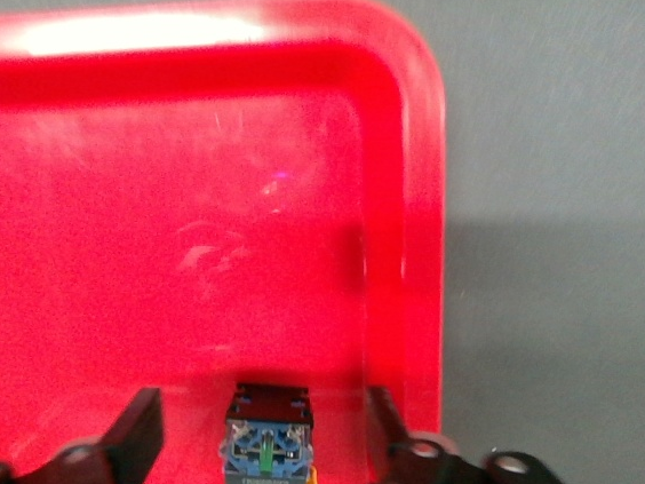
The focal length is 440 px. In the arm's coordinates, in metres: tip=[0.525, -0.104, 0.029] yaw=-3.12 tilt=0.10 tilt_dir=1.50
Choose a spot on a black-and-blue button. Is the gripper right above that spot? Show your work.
Black-and-blue button: at (269, 449)
Where the gripper would land: (267, 401)
Gap right in the picture ≈ 0.002 m
Gap up in the picture ≈ -0.015 m
Picture right, in the arm's axes = (cos(yaw), sin(yaw)) = (cos(-3.12), sin(-3.12)) = (-1.000, -0.022)
Picture up, in the arm's axes = (-sin(yaw), cos(yaw)) = (0.022, -1.000)
Move = gap right × picture right + gap up × picture up = 0.002 × (-1.000, -0.022) + (-0.015) × (0.022, -1.000) = (-0.002, 0.015) m
Target = tip + move = (0.525, -0.104) + (-0.002, 0.015) = (0.523, -0.089) m
Distance to move = √((-0.002)² + 0.015²) = 0.015 m
Lined up (within 0.02 m)? 0.015 < 0.02, so yes
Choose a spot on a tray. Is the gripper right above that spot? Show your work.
Tray: at (417, 206)
Where the gripper would land: (267, 401)
Gap right in the picture ≈ 0.056 m
Gap up in the picture ≈ 0.079 m
Picture right, in the arm's axes = (cos(yaw), sin(yaw)) = (cos(-3.12), sin(-3.12)) = (-1.000, -0.022)
Picture up, in the arm's axes = (-sin(yaw), cos(yaw)) = (0.022, -1.000)
Move = gap right × picture right + gap up × picture up = 0.056 × (-1.000, -0.022) + 0.079 × (0.022, -1.000) = (-0.054, -0.080) m
Target = tip + move = (0.525, -0.104) + (-0.054, -0.080) = (0.471, -0.184) m
Distance to move = √((-0.054)² + (-0.080)²) = 0.097 m
Lined up (within 0.02 m)? 0.097 ≥ 0.02, so no
